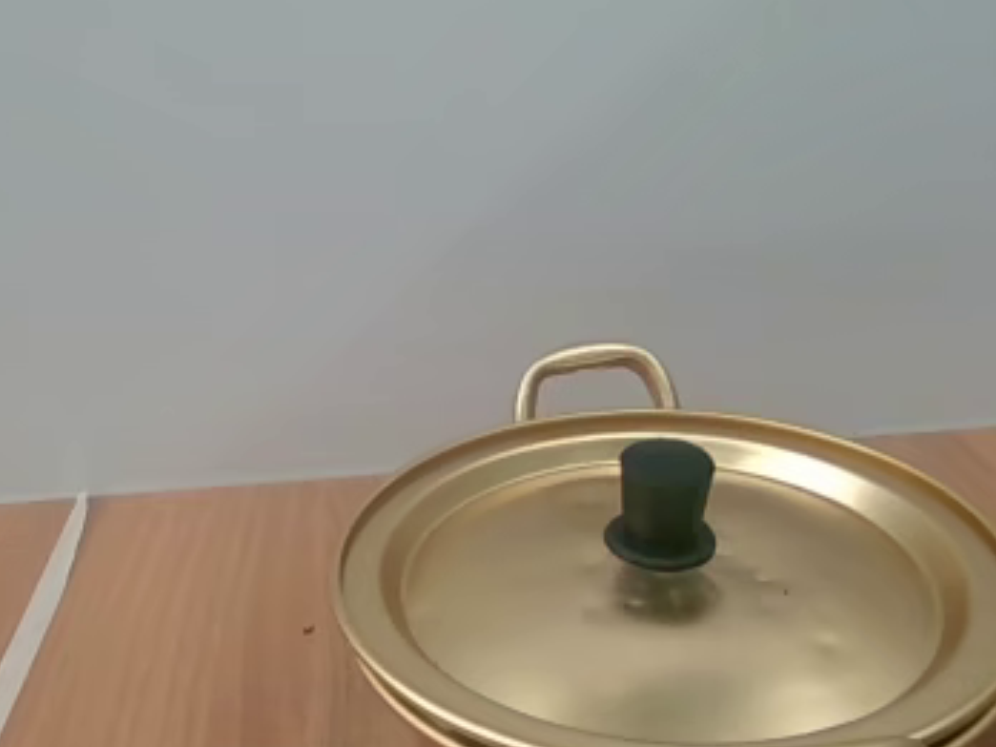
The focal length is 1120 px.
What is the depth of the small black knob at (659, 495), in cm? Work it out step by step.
Physical size ≈ 3.2 cm
Opposite edges: (659, 439), (659, 570)
Apparent size = 570 - 439 = 131 px
Depth = focal length * physical size / apparent size = 1120 * 3.2 / 131 = 27.4 cm
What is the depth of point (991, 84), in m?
0.421
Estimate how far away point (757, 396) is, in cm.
48.7
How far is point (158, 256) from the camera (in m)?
0.450
